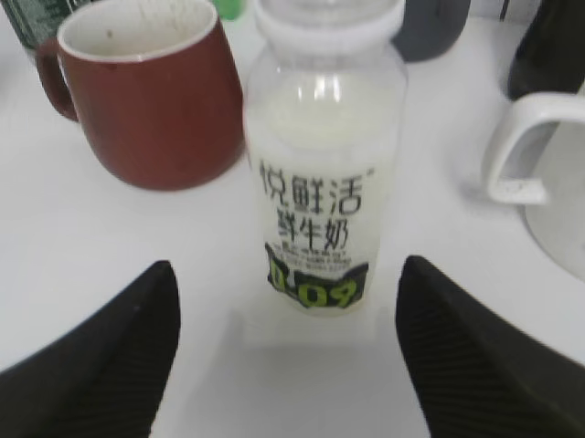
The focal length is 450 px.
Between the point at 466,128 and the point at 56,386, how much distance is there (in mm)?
259

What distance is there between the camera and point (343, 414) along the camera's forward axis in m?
0.16

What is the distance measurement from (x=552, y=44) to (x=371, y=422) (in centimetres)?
22.5

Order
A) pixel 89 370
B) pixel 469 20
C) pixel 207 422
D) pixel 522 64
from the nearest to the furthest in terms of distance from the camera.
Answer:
pixel 89 370
pixel 207 422
pixel 522 64
pixel 469 20

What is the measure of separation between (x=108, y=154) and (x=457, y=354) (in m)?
0.20

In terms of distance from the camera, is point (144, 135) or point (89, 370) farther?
point (144, 135)

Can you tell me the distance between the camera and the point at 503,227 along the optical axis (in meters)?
0.22

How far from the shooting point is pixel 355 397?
0.17 m

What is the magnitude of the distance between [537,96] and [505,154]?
0.03 meters

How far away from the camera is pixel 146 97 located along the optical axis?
20.5 centimetres

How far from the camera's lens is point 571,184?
7.35 inches

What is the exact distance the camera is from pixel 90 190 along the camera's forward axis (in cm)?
25.0

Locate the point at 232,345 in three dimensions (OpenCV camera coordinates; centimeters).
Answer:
(-2.5, 5.8, 18.3)

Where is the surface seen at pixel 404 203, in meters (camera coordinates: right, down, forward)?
(0.057, 0.000, 0.232)

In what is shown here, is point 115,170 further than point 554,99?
Yes

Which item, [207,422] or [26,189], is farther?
[26,189]

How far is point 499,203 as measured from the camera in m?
0.23

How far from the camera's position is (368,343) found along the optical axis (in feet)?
0.59

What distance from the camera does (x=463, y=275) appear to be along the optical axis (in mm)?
200

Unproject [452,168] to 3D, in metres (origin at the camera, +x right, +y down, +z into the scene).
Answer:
(0.087, -0.019, 0.248)

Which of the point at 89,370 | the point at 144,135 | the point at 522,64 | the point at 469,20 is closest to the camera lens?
the point at 89,370

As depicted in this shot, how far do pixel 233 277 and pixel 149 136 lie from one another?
80mm

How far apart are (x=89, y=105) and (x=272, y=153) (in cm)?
12.6
